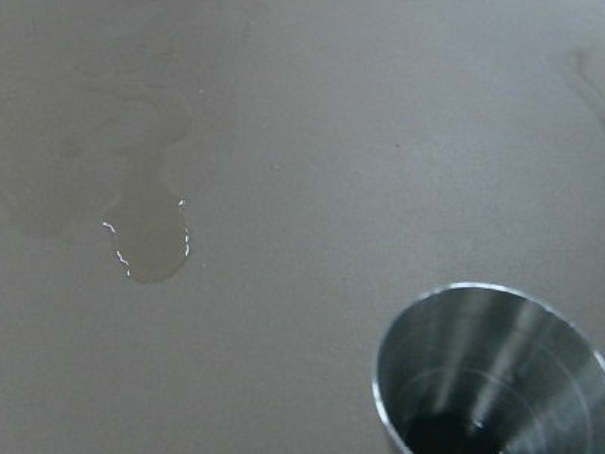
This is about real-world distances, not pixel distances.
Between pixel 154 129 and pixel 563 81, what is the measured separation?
0.26 meters

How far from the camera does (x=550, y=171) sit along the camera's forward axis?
1.166 ft

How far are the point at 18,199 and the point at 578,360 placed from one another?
25.6cm

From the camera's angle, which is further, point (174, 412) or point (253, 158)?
point (253, 158)

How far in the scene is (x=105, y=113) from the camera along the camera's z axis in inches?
14.04

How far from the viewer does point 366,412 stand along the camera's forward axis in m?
0.25

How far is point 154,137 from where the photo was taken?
34.7 cm

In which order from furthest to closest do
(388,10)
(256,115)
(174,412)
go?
(388,10)
(256,115)
(174,412)

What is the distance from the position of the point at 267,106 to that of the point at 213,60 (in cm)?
5.3

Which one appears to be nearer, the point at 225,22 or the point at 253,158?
the point at 253,158

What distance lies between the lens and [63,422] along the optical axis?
0.24 metres

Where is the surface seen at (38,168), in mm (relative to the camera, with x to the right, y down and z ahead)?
(-122, -27, 323)

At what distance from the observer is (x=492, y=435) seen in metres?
0.15

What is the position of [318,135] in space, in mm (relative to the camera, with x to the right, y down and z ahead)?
(9, -49, 360)

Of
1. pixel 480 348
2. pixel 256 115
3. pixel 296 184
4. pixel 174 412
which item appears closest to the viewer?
pixel 480 348

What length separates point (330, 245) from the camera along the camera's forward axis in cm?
30.5

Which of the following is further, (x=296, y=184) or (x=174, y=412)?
(x=296, y=184)

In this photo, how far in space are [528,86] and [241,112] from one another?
0.18 metres

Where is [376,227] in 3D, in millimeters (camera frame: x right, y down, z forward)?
(35, 0, 316)

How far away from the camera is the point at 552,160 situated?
36.3 centimetres

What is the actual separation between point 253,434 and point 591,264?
0.583 feet

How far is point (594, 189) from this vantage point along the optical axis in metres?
0.35

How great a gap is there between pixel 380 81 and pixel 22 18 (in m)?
0.21
